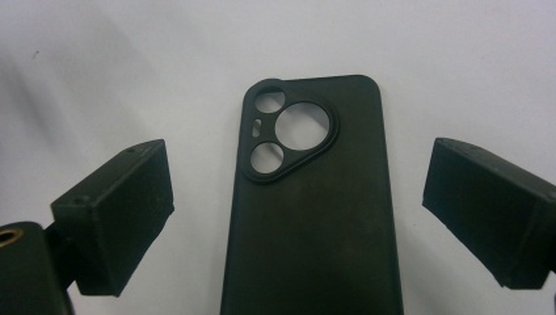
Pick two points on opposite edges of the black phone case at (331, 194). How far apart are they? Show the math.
Real size: about 7.6 cm
Opposite edges: (234, 194), (390, 194)
Apparent size = 390 - 234 = 156 px
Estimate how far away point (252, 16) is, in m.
0.21
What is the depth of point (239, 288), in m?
0.13
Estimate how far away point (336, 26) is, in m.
0.19
